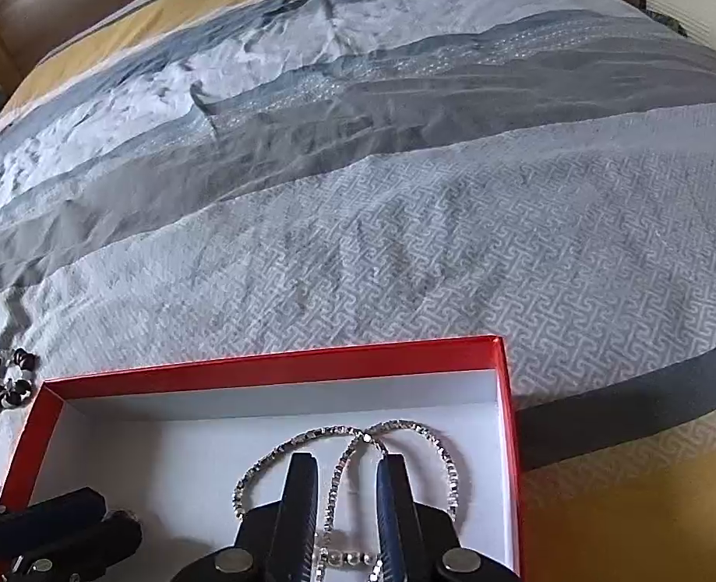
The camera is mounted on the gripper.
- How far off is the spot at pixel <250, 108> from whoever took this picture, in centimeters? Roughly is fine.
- Looks like 44 cm.
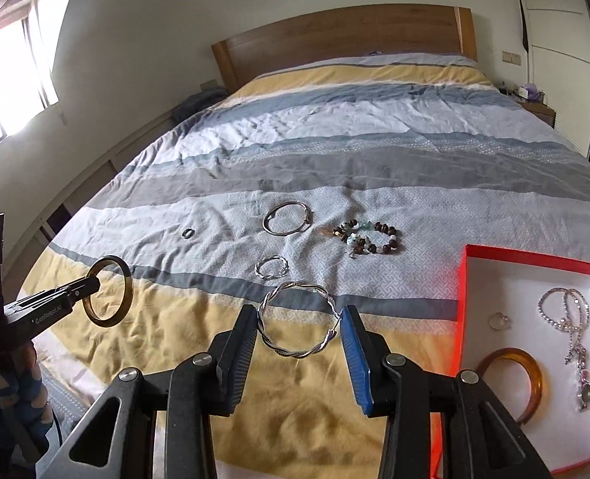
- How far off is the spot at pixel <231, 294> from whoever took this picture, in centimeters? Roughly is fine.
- Looks like 28 cm.
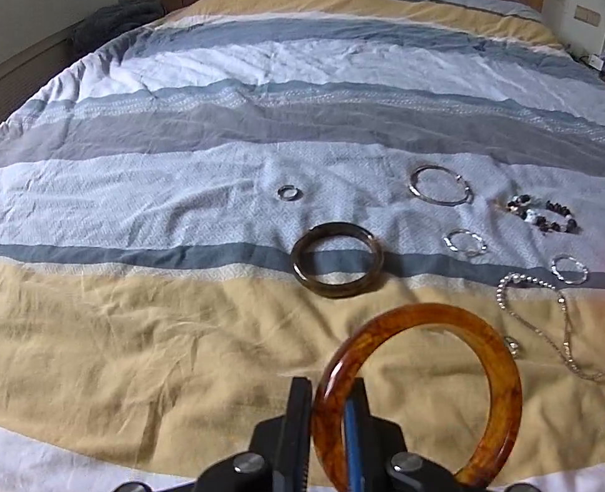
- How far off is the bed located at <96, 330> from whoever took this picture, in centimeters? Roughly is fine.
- Looks like 27 cm.
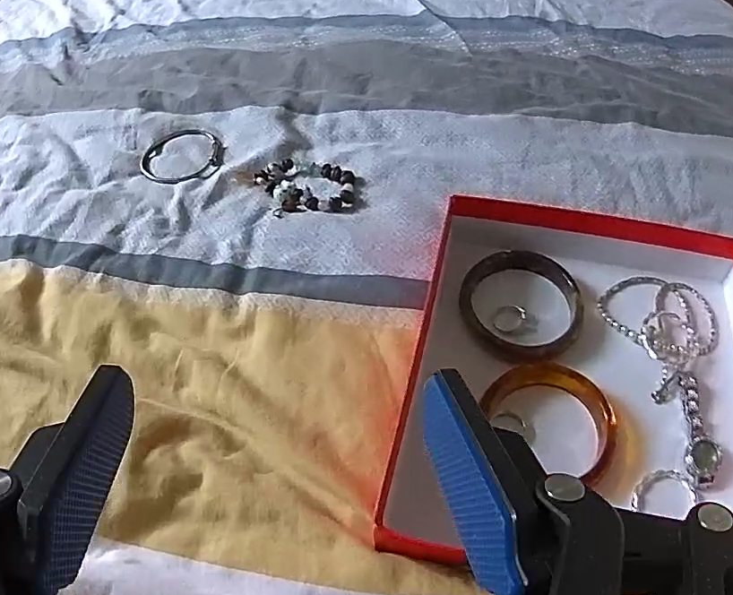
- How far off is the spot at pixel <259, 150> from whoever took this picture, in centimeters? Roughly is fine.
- Looks like 43 cm.
